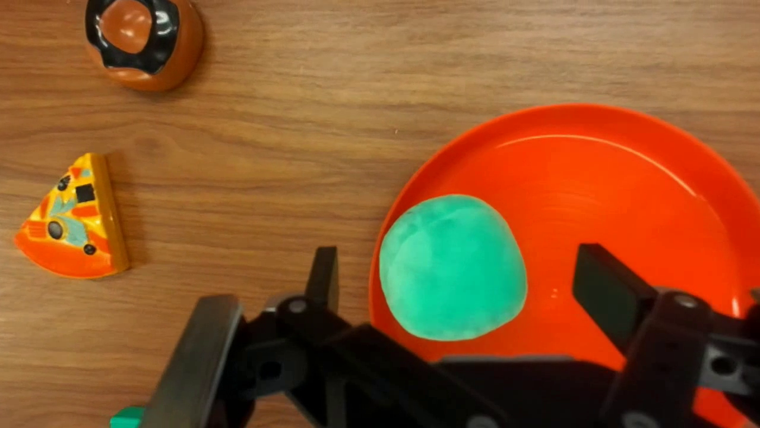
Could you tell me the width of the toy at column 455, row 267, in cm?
6.6 centimetres
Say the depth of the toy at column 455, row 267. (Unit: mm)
192 millimetres
